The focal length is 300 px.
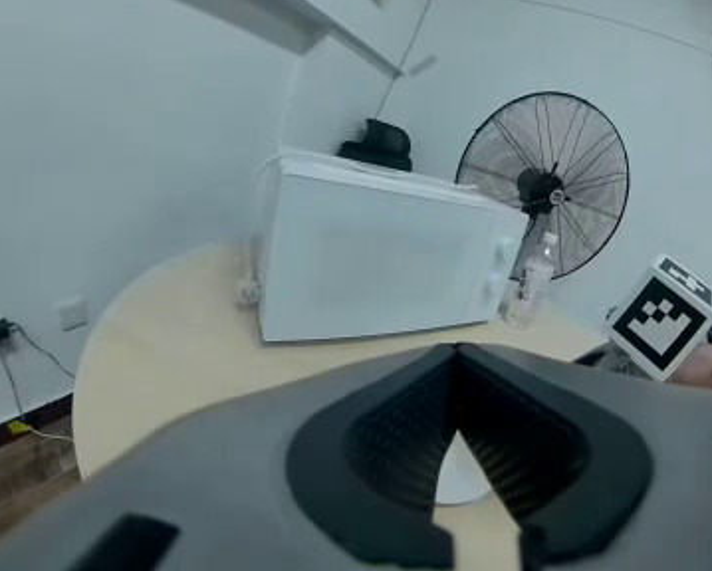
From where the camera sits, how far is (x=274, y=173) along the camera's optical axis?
1.347 ft

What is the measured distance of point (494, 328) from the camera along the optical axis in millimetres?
612

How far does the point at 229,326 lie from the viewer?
493 millimetres

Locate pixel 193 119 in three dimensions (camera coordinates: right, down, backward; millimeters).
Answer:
(-587, -515, -914)

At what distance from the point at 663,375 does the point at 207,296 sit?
614 mm

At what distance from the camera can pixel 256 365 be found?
0.436 m

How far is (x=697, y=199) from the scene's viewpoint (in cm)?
88.7

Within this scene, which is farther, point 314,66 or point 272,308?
point 314,66

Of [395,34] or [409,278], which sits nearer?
[409,278]

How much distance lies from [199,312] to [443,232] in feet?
1.361

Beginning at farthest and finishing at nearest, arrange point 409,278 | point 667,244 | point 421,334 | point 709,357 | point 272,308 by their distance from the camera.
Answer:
point 667,244 → point 421,334 → point 409,278 → point 272,308 → point 709,357

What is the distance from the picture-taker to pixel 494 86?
4.173 ft

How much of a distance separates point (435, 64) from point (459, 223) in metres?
1.539

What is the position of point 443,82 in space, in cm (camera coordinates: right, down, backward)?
(45.6, -117.0, -141.3)

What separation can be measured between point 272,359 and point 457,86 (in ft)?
5.500

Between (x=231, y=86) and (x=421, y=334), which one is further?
(x=231, y=86)

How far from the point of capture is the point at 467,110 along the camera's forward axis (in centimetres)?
139.7

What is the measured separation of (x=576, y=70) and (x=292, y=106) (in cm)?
149.7

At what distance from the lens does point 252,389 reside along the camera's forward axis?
39.9 centimetres

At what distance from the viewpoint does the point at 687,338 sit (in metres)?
0.132

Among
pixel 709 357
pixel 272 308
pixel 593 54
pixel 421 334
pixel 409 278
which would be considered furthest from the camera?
pixel 593 54

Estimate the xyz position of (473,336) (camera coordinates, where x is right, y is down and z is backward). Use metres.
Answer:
(0.226, 0.109, -0.580)

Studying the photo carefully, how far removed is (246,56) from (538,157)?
3.873 feet
